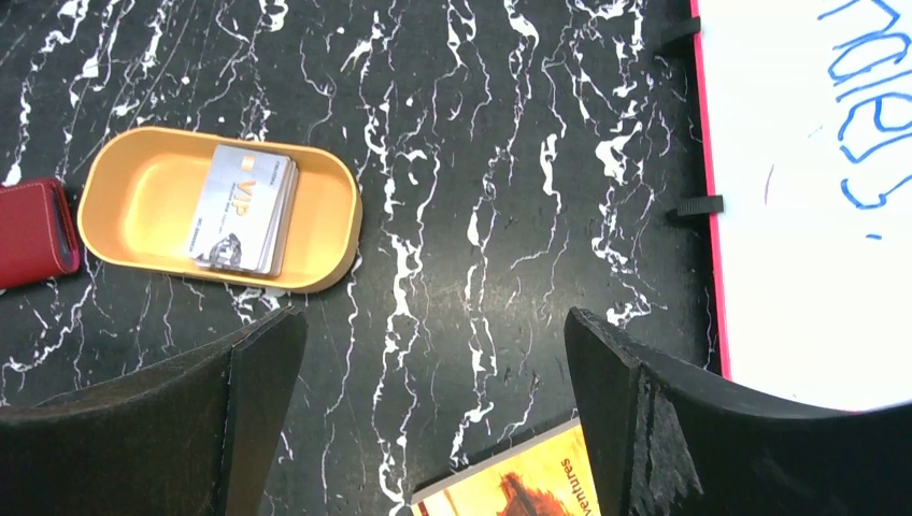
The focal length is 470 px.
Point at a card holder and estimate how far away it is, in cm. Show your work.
Pixel: (39, 247)
Opposite edges: (21, 183), (41, 280)
Apparent size = sqrt((41 - 21)^2 + (280 - 183)^2) = 99 px
Real size: about 7.3 cm
Depth = focal length * real size / apparent size = 470 * 7.3 / 99 = 34.7 cm
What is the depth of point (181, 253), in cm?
35.3
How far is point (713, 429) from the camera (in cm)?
6.5
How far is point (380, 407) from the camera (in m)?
0.34
